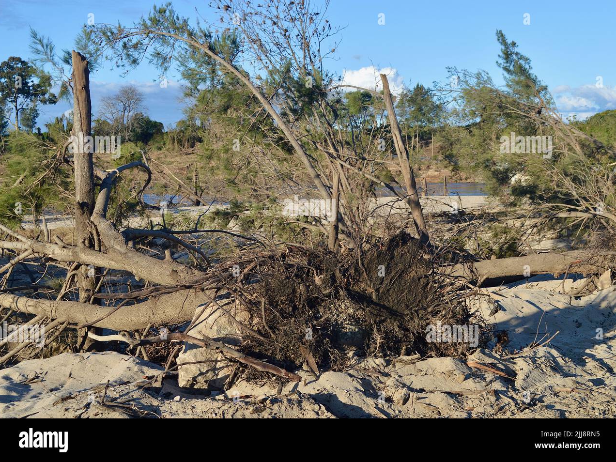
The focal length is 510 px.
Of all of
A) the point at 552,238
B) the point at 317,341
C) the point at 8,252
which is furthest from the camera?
the point at 552,238

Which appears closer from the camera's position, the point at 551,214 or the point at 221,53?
the point at 221,53

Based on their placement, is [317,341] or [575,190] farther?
[575,190]

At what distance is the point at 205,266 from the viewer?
585 cm

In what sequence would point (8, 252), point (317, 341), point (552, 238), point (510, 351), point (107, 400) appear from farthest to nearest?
point (552, 238) → point (8, 252) → point (510, 351) → point (317, 341) → point (107, 400)

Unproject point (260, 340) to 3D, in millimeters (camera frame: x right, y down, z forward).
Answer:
(-431, 996, 4622)

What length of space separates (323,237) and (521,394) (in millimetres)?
4238

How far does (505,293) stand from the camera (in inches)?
300

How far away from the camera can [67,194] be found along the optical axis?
7029mm

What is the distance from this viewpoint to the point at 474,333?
519 cm

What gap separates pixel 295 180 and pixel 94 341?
4392 mm

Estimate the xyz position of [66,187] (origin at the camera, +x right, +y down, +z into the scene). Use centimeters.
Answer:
(-356, -64, 746)

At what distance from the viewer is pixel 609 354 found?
5857 mm

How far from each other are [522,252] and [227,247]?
5.56 m

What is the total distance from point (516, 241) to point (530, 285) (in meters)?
1.50

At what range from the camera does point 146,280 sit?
629 cm

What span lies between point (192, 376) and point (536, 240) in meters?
8.02

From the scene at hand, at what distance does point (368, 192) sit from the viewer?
8.77m

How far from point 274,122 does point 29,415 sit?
6.39 m

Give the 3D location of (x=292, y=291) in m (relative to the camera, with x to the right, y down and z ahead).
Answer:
(-0.15, 0.57, 4.81)

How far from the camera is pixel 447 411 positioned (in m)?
3.99

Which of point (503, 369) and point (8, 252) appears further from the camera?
point (8, 252)

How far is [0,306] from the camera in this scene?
7.00m
